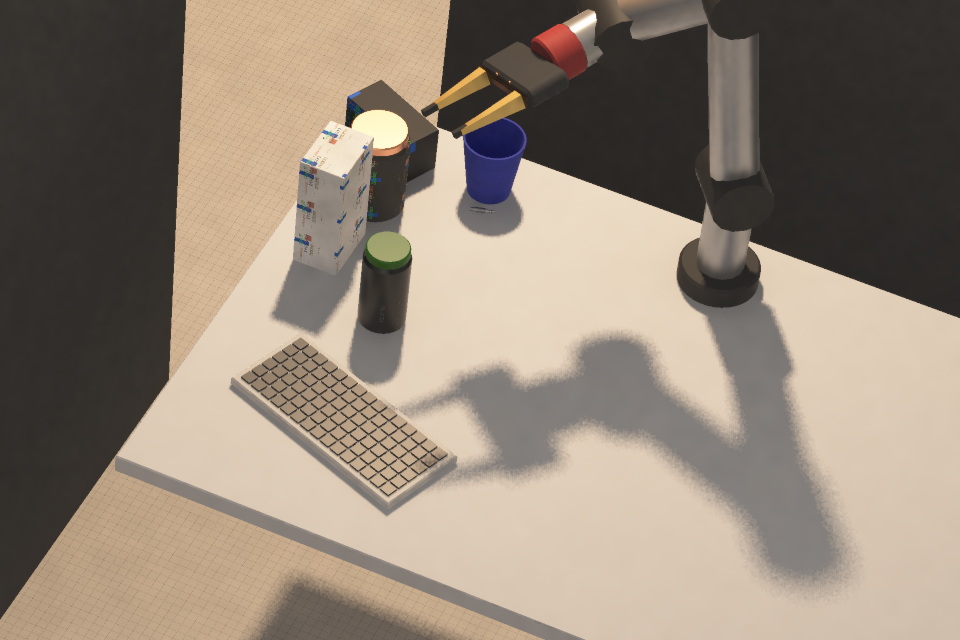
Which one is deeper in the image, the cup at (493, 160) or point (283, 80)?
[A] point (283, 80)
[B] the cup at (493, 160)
A
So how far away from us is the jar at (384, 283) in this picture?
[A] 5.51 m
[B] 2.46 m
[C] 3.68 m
A
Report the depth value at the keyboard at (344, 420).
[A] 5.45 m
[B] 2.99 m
A
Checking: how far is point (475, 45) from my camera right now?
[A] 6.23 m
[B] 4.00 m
A
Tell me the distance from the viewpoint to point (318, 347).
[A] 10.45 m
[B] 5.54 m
B
